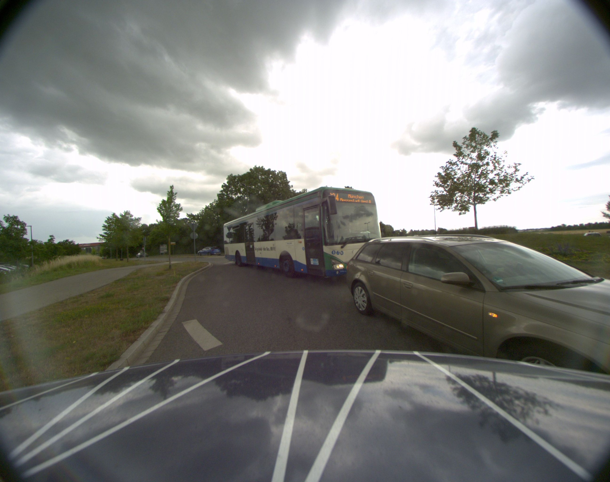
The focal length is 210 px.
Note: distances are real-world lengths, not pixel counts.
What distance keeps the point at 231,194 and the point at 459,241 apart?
138 feet

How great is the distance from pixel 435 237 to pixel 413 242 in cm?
221

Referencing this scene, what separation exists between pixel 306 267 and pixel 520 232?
16.1 metres

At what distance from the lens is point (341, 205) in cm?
666

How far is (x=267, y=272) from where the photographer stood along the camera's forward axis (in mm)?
11042

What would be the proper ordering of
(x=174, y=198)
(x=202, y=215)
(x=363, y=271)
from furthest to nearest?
(x=202, y=215), (x=174, y=198), (x=363, y=271)

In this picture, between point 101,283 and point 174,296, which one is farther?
point 101,283

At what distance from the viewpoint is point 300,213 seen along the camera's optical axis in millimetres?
7020

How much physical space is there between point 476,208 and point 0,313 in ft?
76.7

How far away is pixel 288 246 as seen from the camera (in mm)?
7925

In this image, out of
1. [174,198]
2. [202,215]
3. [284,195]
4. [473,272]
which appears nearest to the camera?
[473,272]

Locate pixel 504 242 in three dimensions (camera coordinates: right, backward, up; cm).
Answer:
(1036, -1119, 5)

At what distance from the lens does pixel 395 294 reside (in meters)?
3.03

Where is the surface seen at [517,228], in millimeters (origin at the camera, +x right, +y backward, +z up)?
(14348, -14557, 1010)

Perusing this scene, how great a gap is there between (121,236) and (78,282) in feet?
51.2

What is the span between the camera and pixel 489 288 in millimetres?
2613

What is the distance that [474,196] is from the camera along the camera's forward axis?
15.4m

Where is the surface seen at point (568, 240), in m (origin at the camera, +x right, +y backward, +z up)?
(13.25, -10.81, 0.16)

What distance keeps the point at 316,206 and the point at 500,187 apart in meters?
17.3

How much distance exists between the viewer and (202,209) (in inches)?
2163

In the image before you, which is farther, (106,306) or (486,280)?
(106,306)

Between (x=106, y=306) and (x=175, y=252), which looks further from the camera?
(x=175, y=252)

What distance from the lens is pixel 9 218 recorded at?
2001cm
